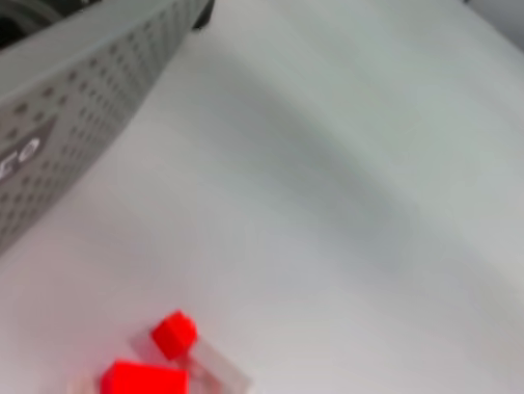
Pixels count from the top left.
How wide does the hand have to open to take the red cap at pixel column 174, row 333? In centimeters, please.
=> 1.9 cm
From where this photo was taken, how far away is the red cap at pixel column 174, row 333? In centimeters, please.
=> 27.7 cm
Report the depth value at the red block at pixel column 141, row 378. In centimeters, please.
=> 25.7 cm
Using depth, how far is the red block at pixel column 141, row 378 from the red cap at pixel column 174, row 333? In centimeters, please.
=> 2.5 cm
